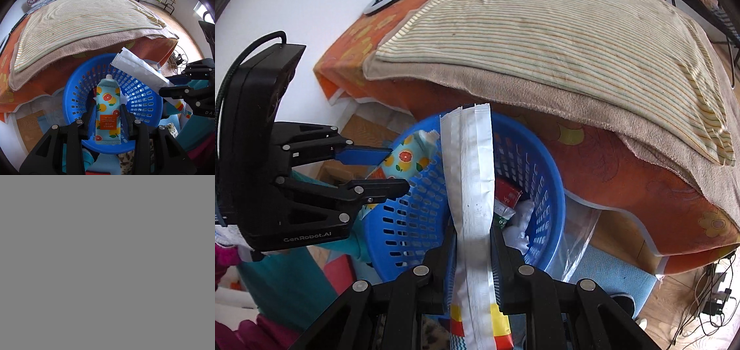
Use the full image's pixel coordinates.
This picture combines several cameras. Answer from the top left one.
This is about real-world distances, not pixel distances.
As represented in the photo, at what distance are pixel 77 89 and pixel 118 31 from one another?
18.7cm

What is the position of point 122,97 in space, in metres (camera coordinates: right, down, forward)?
(0.063, 0.056, 0.352)

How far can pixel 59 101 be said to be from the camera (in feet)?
1.22

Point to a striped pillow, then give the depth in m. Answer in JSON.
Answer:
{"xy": [75, 27], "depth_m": 0.150}

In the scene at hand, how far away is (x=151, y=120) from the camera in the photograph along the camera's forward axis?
0.19m

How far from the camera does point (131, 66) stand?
110 millimetres

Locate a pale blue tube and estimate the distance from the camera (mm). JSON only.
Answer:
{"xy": [108, 110], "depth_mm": 108}

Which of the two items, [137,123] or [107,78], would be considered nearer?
[137,123]

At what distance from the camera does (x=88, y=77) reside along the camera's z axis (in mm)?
253

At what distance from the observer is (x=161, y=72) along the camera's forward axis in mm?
500

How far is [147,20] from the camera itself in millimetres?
211

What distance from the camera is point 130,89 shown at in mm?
330

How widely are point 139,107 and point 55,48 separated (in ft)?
1.03

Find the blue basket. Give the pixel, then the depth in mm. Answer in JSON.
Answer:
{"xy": [142, 97], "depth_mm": 267}

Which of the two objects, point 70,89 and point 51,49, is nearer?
point 51,49

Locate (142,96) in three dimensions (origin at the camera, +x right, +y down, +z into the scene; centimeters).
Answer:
(12.0, 4.2, 26.8)

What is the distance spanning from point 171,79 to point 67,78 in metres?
0.26

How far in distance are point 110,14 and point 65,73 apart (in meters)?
0.22

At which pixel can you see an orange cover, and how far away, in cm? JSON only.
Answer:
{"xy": [151, 45], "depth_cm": 24.8}

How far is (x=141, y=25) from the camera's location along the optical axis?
17.8cm

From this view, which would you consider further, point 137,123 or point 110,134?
point 110,134
